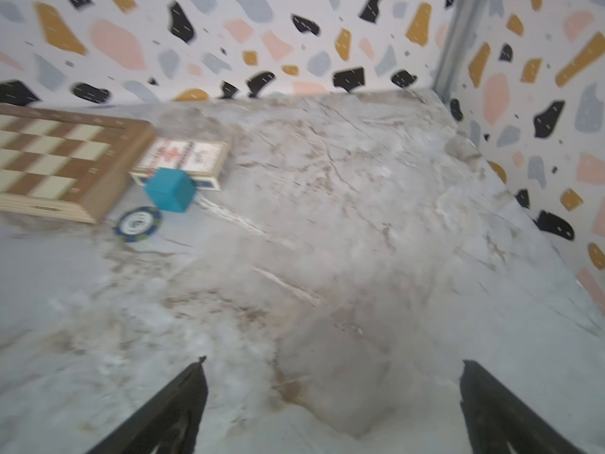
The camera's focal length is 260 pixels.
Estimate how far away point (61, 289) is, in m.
0.214
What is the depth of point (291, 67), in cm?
40.1
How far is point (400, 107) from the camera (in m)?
0.407
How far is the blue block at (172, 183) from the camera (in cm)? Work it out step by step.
Real span: about 4.1 cm
Opposite edges: (160, 208), (179, 170)
Span in the image = sqrt((179 - 160)^2 + (208 - 170)^2) = 42 px
Distance = focal length * real span / span in the image = 260 * 4.1 / 42 = 25.4 cm
